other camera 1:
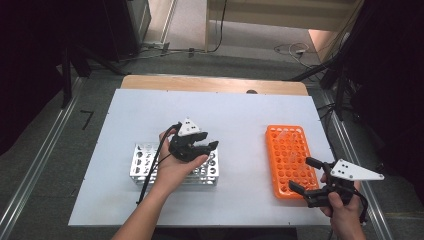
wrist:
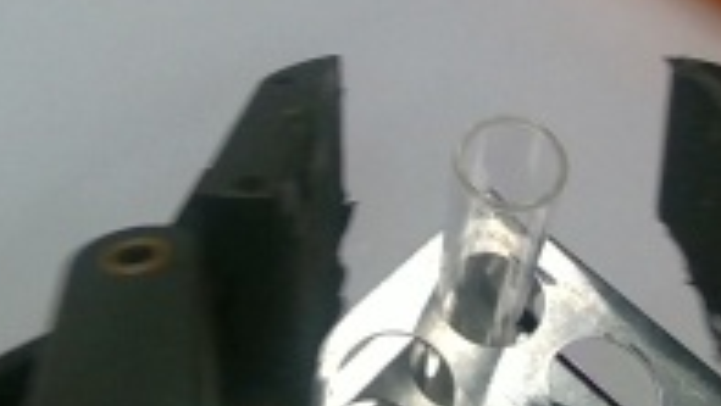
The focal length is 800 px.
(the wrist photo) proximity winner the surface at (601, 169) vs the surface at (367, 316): The surface at (367, 316).
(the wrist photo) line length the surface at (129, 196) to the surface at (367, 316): 0.12 meters.
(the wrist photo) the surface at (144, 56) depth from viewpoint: 0.25 meters.
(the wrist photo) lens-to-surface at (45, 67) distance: 0.25 meters.
